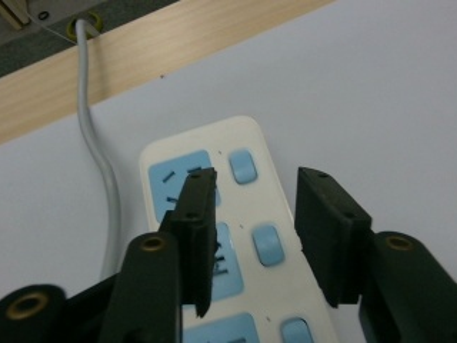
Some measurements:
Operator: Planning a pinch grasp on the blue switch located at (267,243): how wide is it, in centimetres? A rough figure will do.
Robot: 1 cm
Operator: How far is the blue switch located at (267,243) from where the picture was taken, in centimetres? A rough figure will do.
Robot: 14 cm
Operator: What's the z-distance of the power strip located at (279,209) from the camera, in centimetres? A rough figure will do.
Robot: 15 cm
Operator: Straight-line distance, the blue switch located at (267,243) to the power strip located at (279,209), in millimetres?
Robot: 18 mm
